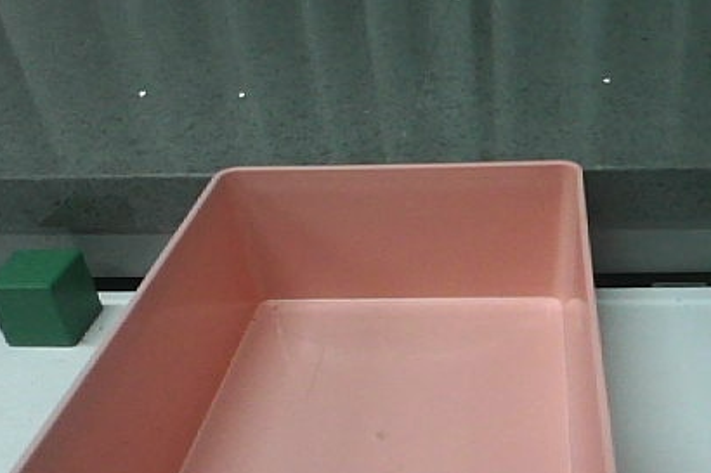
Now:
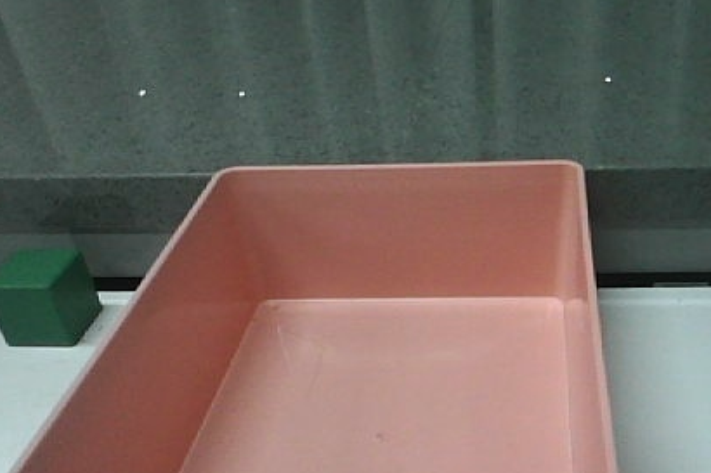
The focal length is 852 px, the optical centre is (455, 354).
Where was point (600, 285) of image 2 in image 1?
[599, 285]
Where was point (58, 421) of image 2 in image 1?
[59, 421]
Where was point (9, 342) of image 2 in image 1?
[10, 342]
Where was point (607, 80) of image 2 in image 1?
[606, 81]
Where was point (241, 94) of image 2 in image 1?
[241, 95]
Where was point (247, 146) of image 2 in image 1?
[247, 147]
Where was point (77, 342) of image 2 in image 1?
[77, 342]
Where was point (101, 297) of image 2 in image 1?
[101, 297]
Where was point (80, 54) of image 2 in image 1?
[80, 55]
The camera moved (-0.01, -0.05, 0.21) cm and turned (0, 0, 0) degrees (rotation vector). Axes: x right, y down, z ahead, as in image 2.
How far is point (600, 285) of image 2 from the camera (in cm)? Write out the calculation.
In image 1: (599, 285)
Lens distortion: small
Without the rotation = (599, 285) rotated by (0, 0, 0) degrees = (599, 285)
Parallax in x = 599 − 600 = -1 px, too small to triangulate
Depth by eye ≈ 62.4 cm
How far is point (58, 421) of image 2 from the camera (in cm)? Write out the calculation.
In image 1: (59, 421)
Lens distortion: small
Without the rotation = (59, 421) rotated by (0, 0, 0) degrees = (59, 421)
Parallax in x = 59 − 58 = 1 px, too small to triangulate
Depth by eye ≈ 36.6 cm
